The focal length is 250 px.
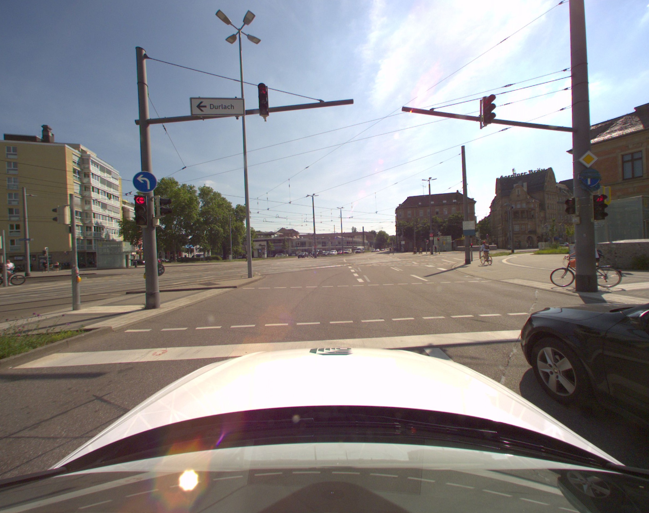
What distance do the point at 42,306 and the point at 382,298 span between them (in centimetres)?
1146

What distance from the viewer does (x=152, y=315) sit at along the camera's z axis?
6475 millimetres

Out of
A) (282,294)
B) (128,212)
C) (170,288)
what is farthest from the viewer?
(128,212)

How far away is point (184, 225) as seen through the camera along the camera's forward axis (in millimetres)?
59787

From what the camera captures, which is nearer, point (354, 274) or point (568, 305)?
point (568, 305)

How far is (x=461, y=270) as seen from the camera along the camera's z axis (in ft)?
57.4

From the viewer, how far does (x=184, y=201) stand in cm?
5502

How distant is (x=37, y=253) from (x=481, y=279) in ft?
224

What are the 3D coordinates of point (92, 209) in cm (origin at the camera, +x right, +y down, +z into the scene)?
(-4765, -958, 5292)

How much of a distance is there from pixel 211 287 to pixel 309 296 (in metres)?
4.90

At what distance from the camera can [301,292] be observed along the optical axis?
9.65 meters

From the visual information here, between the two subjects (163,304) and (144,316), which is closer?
(144,316)

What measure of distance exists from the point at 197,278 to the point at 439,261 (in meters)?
23.2

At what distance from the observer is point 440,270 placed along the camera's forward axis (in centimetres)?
1805

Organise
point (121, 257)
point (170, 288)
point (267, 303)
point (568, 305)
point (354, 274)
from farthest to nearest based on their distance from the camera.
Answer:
point (121, 257) > point (354, 274) > point (170, 288) > point (267, 303) > point (568, 305)

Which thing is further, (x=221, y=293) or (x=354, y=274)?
(x=354, y=274)

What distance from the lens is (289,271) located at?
19.8 m

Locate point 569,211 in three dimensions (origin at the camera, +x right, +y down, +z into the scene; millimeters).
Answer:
(8239, -1480, 8427)

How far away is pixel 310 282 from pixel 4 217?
6450 cm

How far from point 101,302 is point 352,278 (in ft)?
35.7

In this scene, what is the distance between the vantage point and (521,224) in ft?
253

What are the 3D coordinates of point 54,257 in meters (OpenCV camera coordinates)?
(-49.28, 0.05, 47.26)

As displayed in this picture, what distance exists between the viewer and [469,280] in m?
12.5
